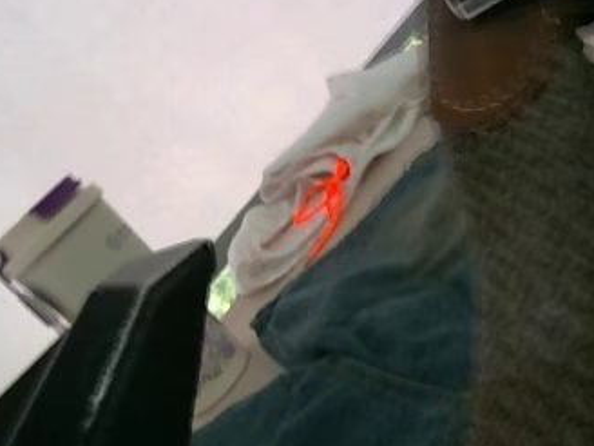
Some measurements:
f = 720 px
[request] Pick the farther one: the spot at (105, 437) or the spot at (31, 229). Tell me briefly.
[reply] The spot at (31, 229).
[request] What is the distance between the camera and the spot at (67, 58)? Tell me briefly.
[reply] It's about 0.895 metres away.
[request] Could you work out the distance between the spot at (473, 87) and the spot at (504, 223)? Tell me briefly.
[reply] Roughly 0.027 metres in a straight line.
[request] Is the spot at (473, 87) nearer to the point the photo was taken from than the spot at (395, 407)?
[reply] Yes.
[request] Roughly how far is the spot at (395, 407) from the spot at (578, 290) in the actual scene? Tell me briefly.
[reply] Roughly 0.236 metres in a straight line.
